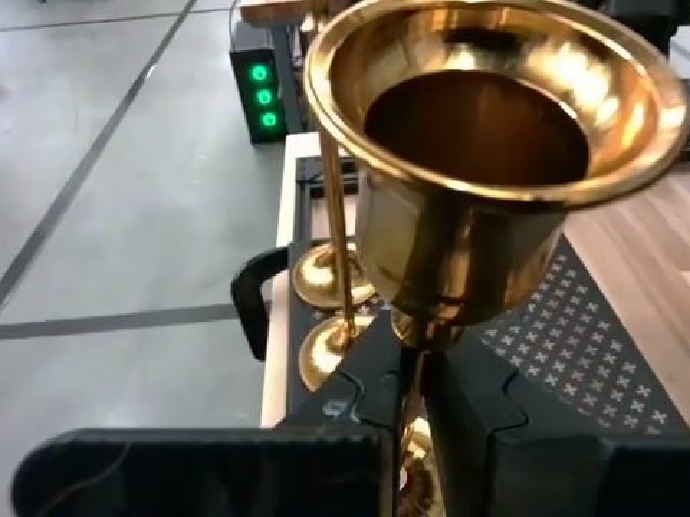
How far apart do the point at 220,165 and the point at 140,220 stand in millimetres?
491

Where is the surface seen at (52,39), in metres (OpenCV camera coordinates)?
(-2.408, -1.811, 3.961)

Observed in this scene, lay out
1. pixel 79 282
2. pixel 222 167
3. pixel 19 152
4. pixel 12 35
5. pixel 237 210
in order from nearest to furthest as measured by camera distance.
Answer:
1. pixel 79 282
2. pixel 237 210
3. pixel 222 167
4. pixel 19 152
5. pixel 12 35

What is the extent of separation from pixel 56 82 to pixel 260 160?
6.387 ft

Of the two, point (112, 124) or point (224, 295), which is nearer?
point (224, 295)

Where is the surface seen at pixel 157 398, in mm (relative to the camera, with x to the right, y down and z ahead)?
(-561, 421, 1420)

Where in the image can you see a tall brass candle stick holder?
[489, 144]

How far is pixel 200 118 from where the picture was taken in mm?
2755

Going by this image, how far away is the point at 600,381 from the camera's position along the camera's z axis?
263 mm

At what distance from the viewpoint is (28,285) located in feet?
6.041

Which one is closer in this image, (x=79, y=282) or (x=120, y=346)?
(x=120, y=346)

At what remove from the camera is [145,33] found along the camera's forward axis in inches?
154.33

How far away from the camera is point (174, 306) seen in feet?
5.550

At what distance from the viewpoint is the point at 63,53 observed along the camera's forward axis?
3.683 metres

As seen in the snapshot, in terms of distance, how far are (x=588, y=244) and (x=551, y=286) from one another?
0.870 ft

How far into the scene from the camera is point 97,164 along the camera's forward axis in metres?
2.458

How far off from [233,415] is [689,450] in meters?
1.433

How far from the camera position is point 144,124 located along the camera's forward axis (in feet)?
8.996
